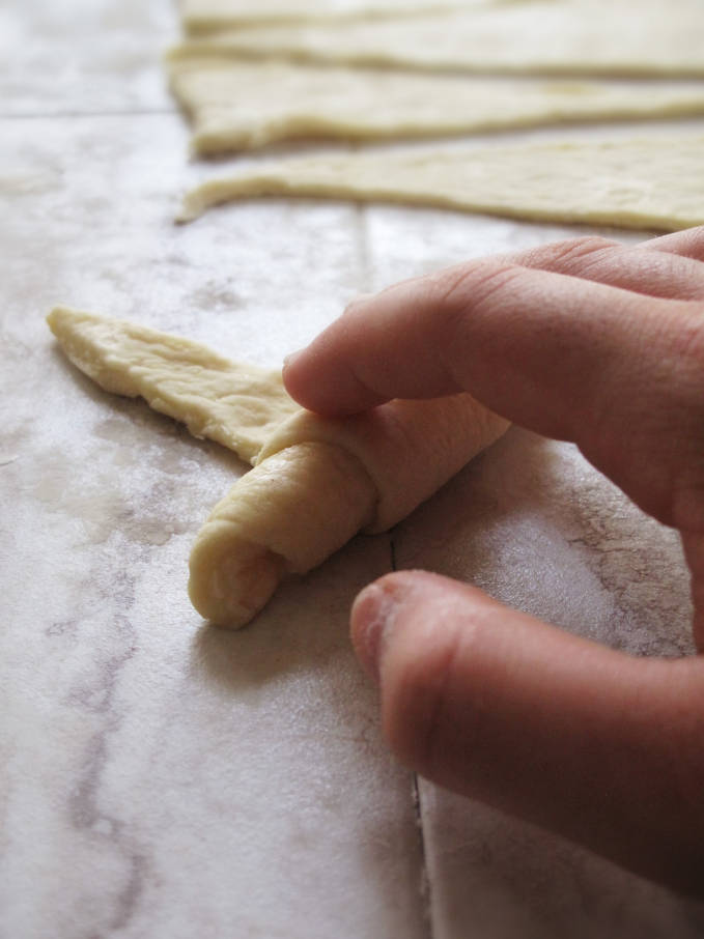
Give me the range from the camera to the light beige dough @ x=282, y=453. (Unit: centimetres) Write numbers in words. Twenty-seven centimetres
